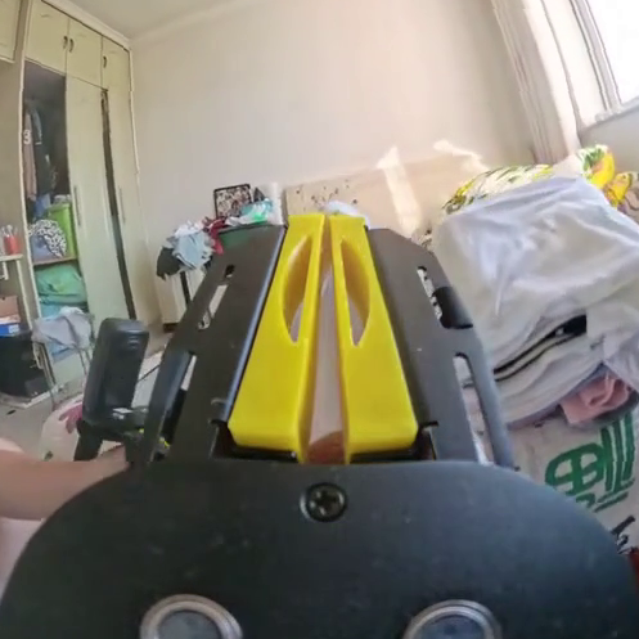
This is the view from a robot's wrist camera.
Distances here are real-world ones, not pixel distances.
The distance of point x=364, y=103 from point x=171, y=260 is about 7 feet.
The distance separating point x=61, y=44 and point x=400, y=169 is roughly 11 feet.
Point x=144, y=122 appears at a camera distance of 10 feet.
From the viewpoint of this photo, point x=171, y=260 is 9 feet away.
